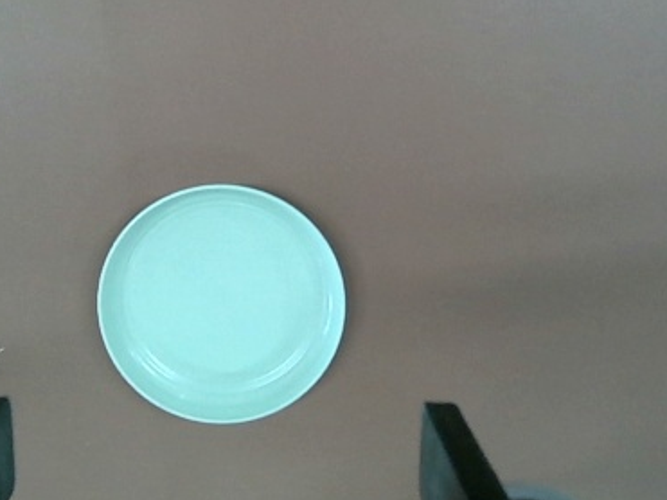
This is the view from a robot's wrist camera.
Going 30 centimetres along the direction the fingers point: short of the green plate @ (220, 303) still? True or false? Answer: true
Tell me whether the green plate is left or right of the end effector. Answer: left
